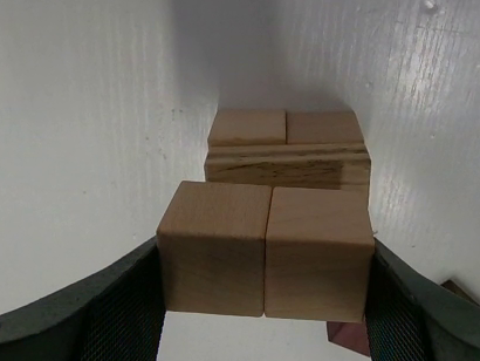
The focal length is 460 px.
the tower at (286, 152) distance from fingertips (mm): 35
